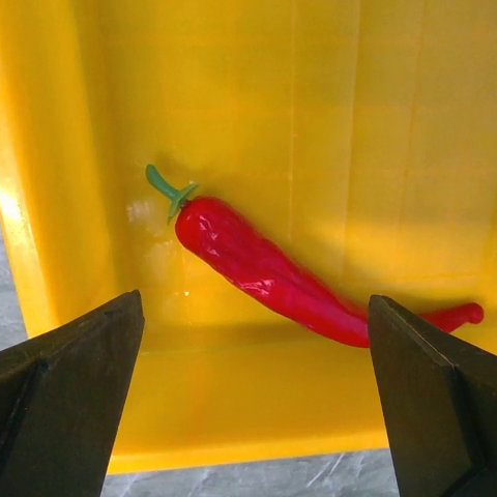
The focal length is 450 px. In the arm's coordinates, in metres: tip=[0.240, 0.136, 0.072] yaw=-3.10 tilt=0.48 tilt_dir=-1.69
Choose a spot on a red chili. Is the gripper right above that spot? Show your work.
Red chili: at (217, 235)
Going straight down, the gripper lands at: (251, 256)
Gap right in the picture ~ -0.013 m
Gap up in the picture ~ 0.009 m
Picture right, in the arm's axes = (cos(yaw), sin(yaw)) = (cos(-3.10), sin(-3.10)) = (-0.999, -0.042)
Picture up, in the arm's axes = (-sin(yaw), cos(yaw)) = (0.042, -0.999)
Move = gap right * picture right + gap up * picture up = -0.013 * (-0.999, -0.042) + 0.009 * (0.042, -0.999) = (0.013, -0.008) m
Goal = tip + move = (0.240, 0.136) + (0.013, -0.008) = (0.253, 0.128) m
Length of the move = sqrt(0.013**2 + (-0.008)**2) = 0.015 m
Lined up (within 0.02 m)? 0.015 < 0.02, so yes
